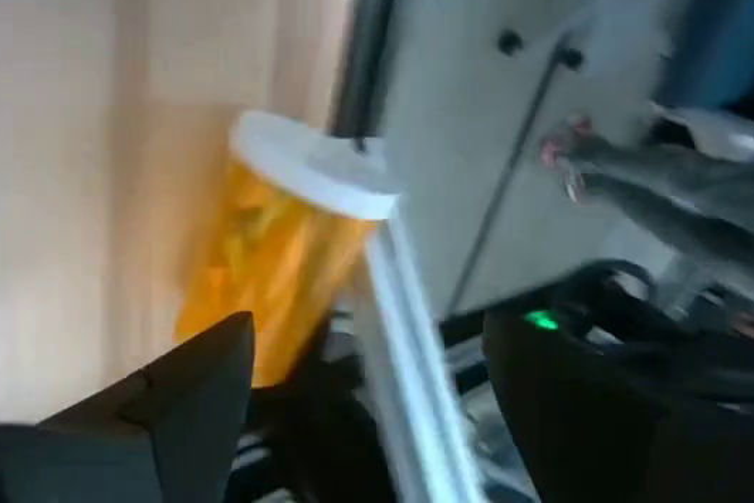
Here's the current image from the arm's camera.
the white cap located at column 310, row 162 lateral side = left
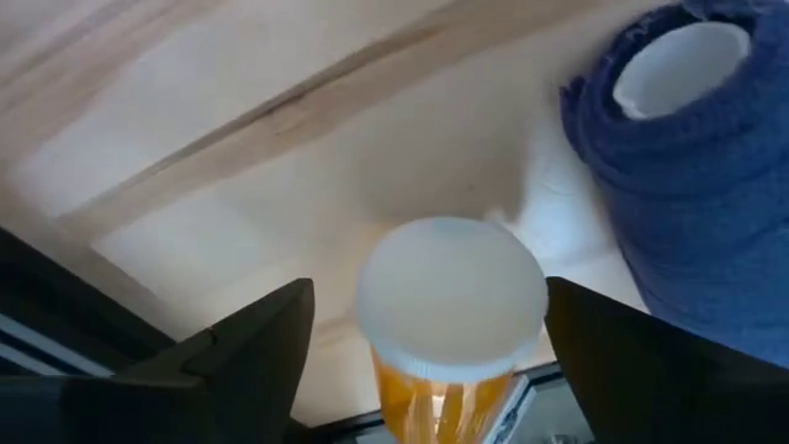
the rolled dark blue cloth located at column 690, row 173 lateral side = right
